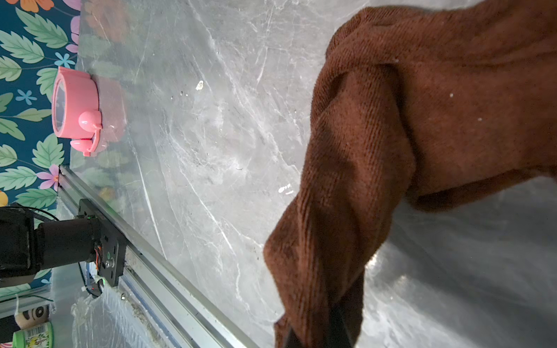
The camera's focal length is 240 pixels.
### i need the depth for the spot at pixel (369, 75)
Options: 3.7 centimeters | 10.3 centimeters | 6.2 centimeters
10.3 centimeters

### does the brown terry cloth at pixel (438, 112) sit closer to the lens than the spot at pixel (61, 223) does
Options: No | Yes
Yes

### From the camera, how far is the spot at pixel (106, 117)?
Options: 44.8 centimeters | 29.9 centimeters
44.8 centimeters

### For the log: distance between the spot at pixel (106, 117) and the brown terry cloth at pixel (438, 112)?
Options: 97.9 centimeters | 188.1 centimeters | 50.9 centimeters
50.9 centimeters

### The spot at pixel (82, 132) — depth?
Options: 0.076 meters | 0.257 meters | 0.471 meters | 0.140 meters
0.471 meters

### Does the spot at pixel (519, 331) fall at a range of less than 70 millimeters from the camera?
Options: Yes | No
No

